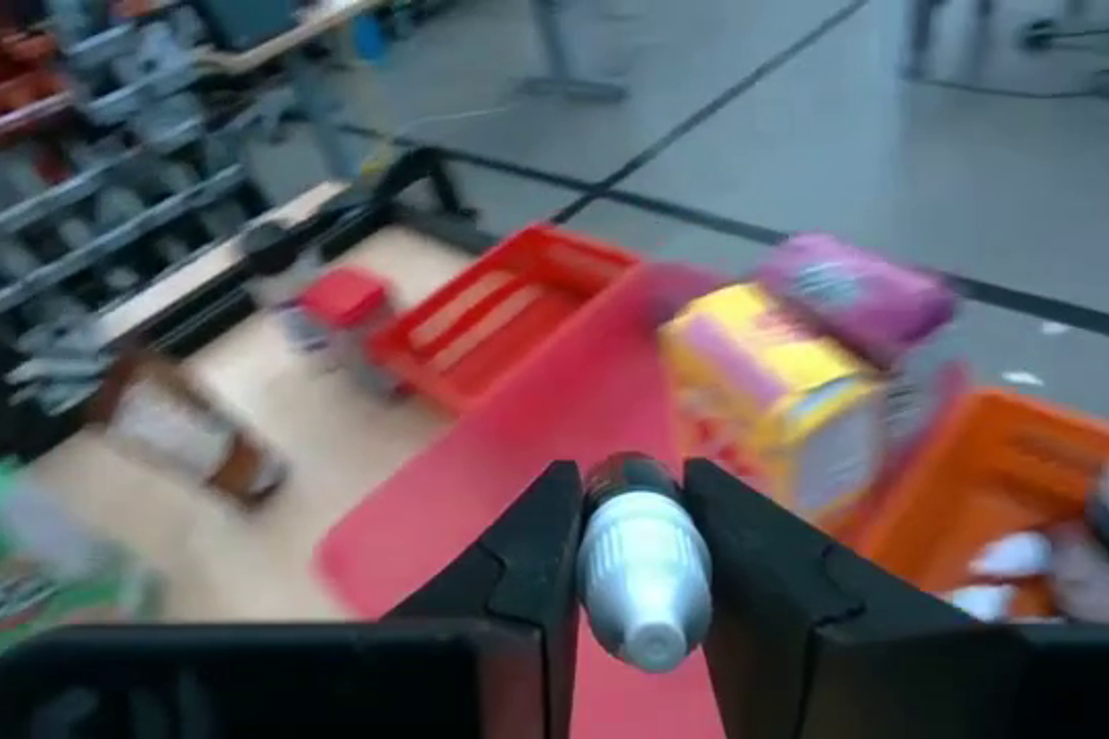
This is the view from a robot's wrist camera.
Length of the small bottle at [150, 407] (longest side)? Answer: 4.7 inches.
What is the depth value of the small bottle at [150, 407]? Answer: 14.8 inches.
